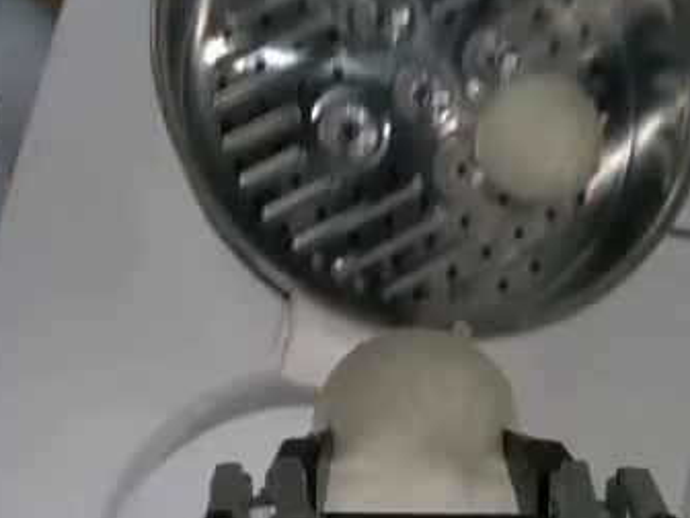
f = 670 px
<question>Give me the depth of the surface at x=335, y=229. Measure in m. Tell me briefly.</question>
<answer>Relative to the camera, the surface at x=335, y=229 sits at a depth of 0.397 m.</answer>
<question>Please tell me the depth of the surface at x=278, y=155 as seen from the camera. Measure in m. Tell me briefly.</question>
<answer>The depth of the surface at x=278, y=155 is 0.396 m.</answer>
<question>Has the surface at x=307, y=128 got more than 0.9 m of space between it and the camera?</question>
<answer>No</answer>
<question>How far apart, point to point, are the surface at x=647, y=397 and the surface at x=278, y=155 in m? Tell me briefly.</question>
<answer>Measured point to point, the surface at x=647, y=397 and the surface at x=278, y=155 are 0.386 m apart.</answer>
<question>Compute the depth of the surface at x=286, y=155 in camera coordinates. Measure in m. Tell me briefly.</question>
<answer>The z-distance from the camera to the surface at x=286, y=155 is 0.396 m.</answer>
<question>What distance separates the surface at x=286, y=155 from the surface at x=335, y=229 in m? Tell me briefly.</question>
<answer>The surface at x=286, y=155 and the surface at x=335, y=229 sit about 0.051 m from each other.</answer>
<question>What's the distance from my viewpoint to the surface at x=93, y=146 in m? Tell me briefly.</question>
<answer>Relative to the camera, the surface at x=93, y=146 sits at a depth of 0.535 m.</answer>
